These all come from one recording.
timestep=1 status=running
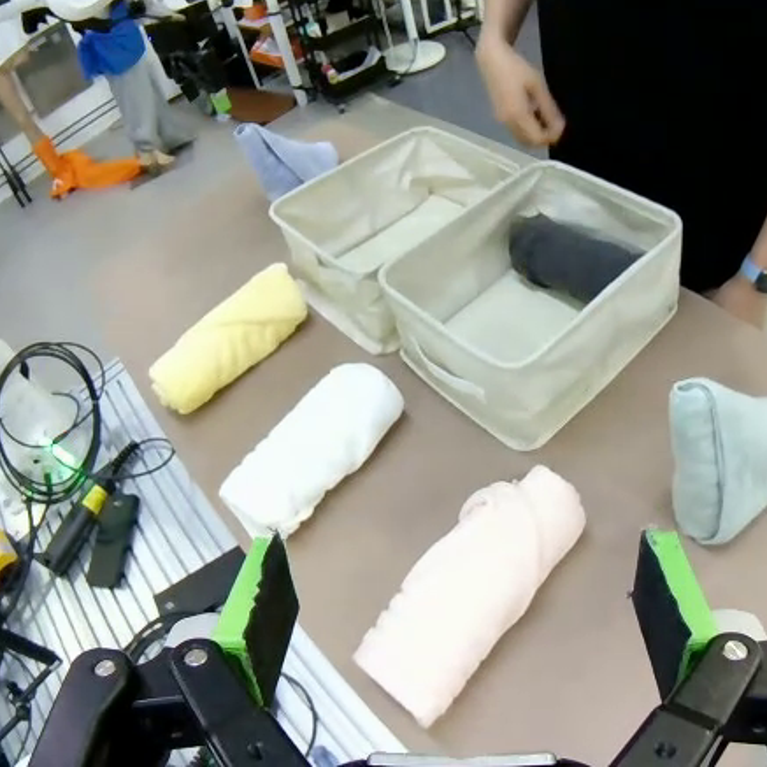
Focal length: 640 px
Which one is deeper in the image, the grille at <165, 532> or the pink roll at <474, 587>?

The grille

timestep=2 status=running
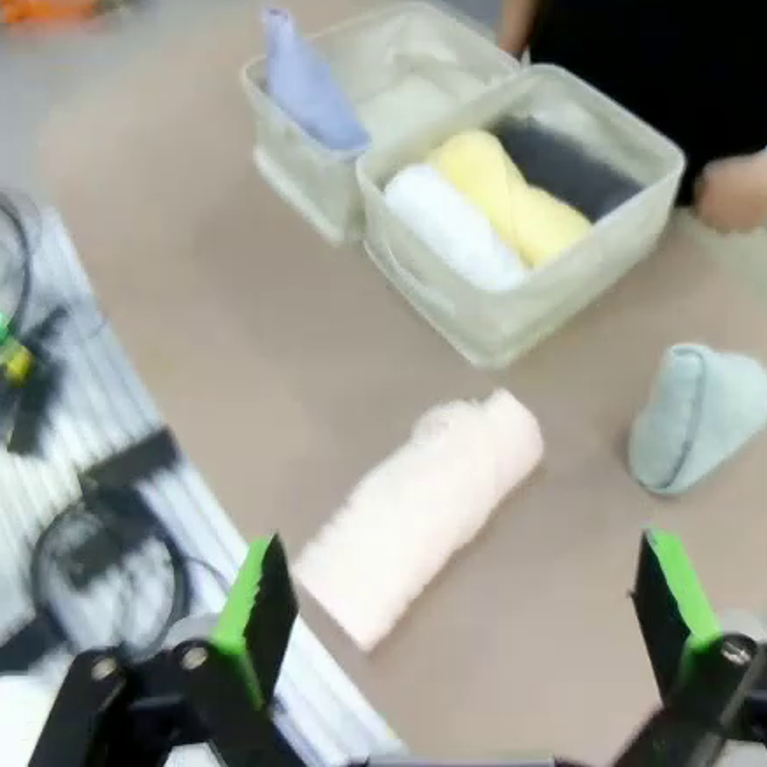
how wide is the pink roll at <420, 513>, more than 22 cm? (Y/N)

N

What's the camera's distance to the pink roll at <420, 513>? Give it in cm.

49.5 cm

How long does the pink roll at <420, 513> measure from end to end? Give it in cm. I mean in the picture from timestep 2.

24.2 cm

